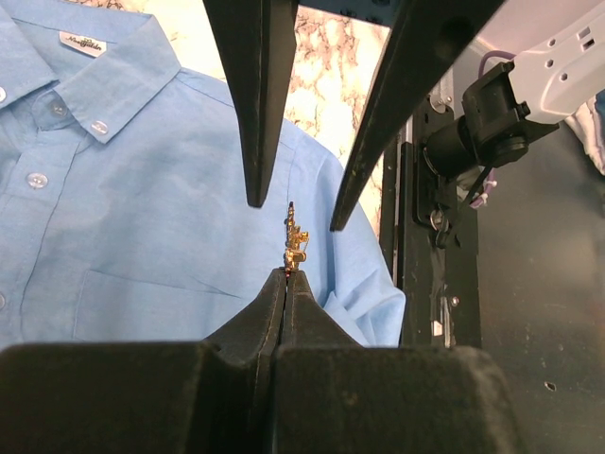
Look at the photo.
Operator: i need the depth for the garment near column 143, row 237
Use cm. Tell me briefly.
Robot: It's roughly 27.5 centimeters from the lens.
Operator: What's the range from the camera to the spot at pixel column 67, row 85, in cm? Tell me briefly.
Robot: Its depth is about 26.3 centimeters.
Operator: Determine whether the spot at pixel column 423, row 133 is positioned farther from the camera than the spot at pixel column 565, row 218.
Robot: No
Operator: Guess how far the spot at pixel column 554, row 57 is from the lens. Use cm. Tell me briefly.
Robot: The camera is 31.8 centimeters from the spot at pixel column 554, row 57.
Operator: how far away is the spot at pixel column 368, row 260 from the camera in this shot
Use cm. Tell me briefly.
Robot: The camera is 34.5 centimeters from the spot at pixel column 368, row 260.
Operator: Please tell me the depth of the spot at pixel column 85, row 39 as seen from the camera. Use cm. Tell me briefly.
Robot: Around 30.1 centimeters.
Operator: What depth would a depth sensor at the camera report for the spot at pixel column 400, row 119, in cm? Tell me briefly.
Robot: Maybe 10.3 centimeters.
